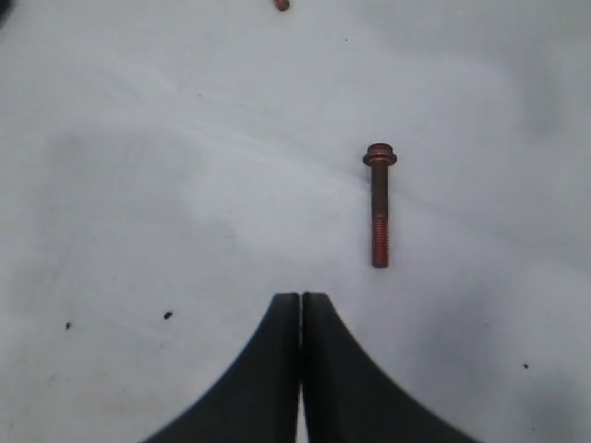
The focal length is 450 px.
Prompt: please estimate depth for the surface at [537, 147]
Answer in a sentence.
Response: I'd say 313 millimeters.

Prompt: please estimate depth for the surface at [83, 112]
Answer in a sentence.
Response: I'd say 297 millimeters.

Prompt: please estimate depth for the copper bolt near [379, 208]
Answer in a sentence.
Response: I'd say 275 millimeters.

